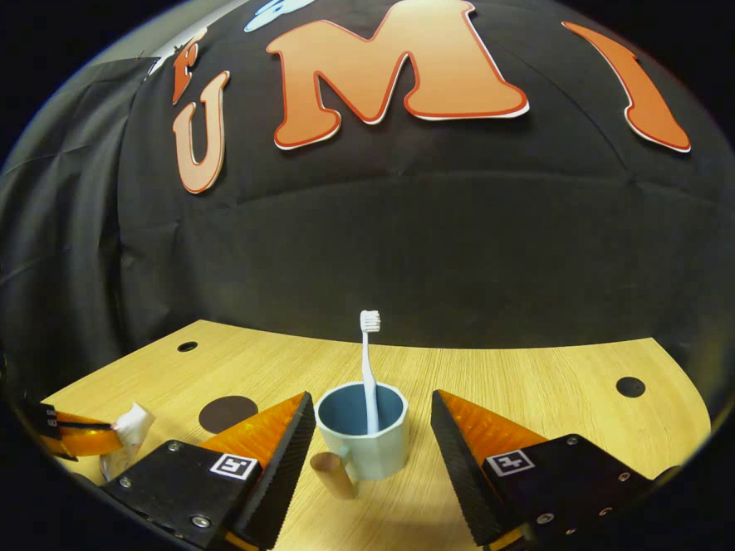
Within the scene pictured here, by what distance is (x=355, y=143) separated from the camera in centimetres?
32.3

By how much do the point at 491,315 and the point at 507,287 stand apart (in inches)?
2.38

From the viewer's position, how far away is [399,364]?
416 mm

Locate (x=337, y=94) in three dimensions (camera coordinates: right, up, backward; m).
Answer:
(-0.042, 0.292, -0.291)

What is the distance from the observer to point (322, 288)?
469 millimetres

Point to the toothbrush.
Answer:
(372,407)

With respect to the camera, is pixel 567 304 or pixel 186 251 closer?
pixel 567 304

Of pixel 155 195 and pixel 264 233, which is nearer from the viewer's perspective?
pixel 264 233

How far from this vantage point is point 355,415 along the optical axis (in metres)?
0.24

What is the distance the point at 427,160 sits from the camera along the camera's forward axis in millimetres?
301

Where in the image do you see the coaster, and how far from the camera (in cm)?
[227, 414], 30.6 cm

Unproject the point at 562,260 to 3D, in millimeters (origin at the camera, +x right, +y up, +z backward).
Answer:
(264, 26, -289)

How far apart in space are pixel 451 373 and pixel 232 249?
1.658 ft

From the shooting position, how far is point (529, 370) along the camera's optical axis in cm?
33.3

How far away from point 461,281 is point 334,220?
0.703 feet

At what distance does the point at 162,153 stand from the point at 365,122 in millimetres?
670

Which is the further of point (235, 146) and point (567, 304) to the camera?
point (235, 146)

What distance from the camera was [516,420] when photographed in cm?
24.2

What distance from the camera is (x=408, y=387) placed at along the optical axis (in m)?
0.35
